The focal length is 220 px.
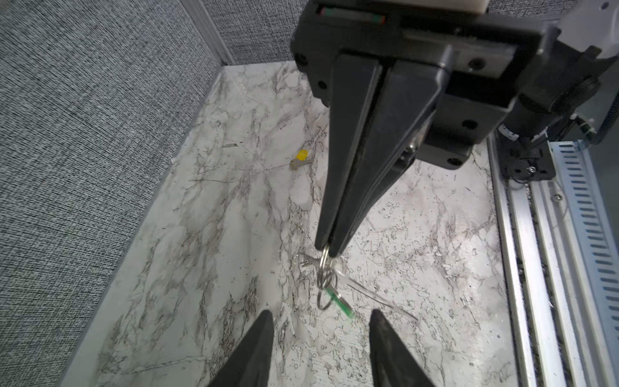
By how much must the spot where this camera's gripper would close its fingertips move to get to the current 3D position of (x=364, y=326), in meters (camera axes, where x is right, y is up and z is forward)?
(0.068, -0.127, 0.229)

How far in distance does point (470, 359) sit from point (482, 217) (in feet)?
0.637

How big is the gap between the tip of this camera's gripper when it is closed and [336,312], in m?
0.272

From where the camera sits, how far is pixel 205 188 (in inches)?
19.65

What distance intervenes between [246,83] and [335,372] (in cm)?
67.7

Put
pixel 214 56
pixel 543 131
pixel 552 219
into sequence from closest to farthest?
1. pixel 552 219
2. pixel 543 131
3. pixel 214 56

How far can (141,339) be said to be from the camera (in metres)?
0.388

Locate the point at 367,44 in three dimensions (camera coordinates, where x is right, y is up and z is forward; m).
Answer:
(0.020, 0.059, 0.089)

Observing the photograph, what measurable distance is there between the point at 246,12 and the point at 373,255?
69.5cm

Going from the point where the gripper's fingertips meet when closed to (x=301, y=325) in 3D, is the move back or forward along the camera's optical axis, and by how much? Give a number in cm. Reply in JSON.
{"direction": "forward", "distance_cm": 24.8}

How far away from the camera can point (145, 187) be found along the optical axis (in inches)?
21.07

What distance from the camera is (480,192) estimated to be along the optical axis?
36.6cm

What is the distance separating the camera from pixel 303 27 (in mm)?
98

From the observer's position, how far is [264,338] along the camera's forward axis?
7.9 centimetres

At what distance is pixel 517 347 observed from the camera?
28.0 centimetres

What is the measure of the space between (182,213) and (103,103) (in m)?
0.264

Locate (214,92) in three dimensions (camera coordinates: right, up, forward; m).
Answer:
(-0.312, 0.298, 0.646)

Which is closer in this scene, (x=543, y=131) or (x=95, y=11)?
(x=543, y=131)

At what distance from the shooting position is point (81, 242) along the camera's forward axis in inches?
17.01

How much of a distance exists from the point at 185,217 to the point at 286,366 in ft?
1.151

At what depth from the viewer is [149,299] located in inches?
16.36

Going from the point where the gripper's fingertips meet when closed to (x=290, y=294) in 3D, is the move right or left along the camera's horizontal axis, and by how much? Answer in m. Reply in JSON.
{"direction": "left", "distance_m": 0.046}

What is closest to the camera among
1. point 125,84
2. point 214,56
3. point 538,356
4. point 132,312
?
point 538,356

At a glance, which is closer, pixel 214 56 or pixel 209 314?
pixel 209 314

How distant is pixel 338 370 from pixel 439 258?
0.217 metres

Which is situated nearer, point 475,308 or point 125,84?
point 475,308

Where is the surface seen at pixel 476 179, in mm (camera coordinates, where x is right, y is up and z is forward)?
(275, 32, 376)
